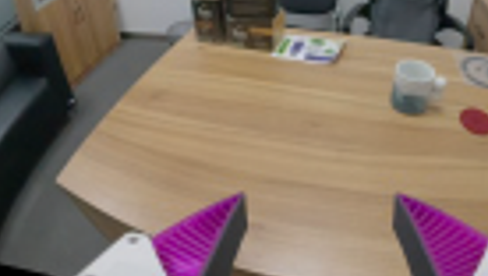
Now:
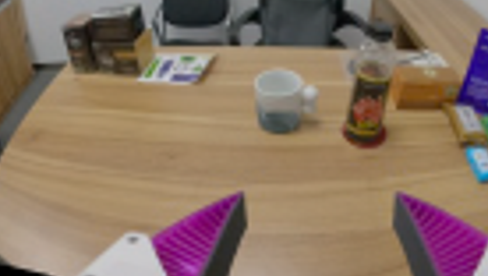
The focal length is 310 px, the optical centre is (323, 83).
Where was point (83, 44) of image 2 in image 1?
[213, 16]
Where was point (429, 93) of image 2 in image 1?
out of view
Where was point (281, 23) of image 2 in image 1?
[389, 19]
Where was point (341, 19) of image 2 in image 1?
[443, 21]
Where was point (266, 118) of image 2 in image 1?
[402, 100]
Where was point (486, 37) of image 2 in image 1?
out of view
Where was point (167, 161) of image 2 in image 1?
[310, 127]
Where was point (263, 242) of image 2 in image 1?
hidden
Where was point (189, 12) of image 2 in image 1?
out of view
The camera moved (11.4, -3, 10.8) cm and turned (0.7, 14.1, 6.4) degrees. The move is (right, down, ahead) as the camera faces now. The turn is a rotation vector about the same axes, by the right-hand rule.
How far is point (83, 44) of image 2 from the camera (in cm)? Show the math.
In image 1: (213, 16)
Lens distortion: too large to triangulate
Depth ≈ 63.6 cm
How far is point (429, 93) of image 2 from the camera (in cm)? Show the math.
In image 1: out of view, so can't triangulate
Depth ≈ 66.9 cm
